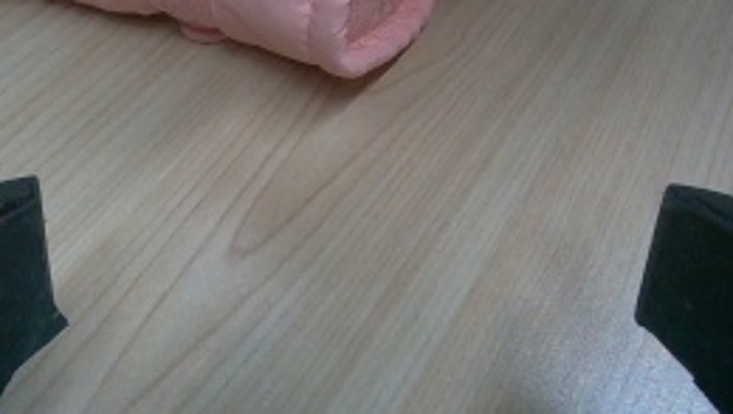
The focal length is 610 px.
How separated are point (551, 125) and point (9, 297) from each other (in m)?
0.129

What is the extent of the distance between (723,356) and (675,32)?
127 mm

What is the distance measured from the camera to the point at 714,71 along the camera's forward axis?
173mm

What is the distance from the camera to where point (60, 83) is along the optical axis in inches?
6.48

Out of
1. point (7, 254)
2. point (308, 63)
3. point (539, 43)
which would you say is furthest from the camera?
point (539, 43)

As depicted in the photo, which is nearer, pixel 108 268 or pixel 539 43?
pixel 108 268

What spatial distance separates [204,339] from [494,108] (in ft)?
0.307

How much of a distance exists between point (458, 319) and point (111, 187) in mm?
87

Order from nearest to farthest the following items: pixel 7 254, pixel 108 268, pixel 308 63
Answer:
pixel 7 254, pixel 108 268, pixel 308 63

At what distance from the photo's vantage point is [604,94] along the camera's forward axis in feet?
0.547

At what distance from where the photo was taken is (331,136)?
15.6 centimetres

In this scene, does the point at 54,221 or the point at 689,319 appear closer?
the point at 689,319

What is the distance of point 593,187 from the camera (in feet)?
0.490

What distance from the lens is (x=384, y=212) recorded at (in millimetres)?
143

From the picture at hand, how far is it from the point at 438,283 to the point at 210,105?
7.7cm

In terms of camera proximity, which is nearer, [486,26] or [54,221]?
[54,221]

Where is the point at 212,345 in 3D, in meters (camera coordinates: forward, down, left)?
(0.122, 0.028, 0.031)

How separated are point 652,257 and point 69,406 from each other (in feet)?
0.345

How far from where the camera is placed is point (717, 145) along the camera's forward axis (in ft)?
0.519

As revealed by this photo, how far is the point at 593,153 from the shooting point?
0.155 metres

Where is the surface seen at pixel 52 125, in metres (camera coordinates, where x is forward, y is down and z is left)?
(0.155, -0.022, 0.085)

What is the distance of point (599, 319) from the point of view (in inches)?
5.12

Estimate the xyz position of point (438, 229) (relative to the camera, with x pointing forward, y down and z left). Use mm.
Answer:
(141, 5, -16)
